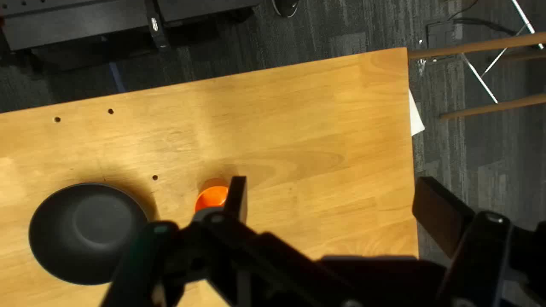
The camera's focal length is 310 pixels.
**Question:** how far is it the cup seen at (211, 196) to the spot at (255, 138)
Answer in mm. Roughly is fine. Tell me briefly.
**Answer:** approx 133 mm

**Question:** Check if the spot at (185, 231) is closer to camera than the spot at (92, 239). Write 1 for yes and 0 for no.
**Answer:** 1

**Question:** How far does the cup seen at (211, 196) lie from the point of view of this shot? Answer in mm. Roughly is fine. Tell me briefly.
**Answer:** Somewhere near 543 mm.

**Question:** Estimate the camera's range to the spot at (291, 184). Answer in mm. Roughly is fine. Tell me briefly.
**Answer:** Maybe 619 mm.

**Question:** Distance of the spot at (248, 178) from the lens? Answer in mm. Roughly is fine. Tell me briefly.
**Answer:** Estimated at 596 mm.

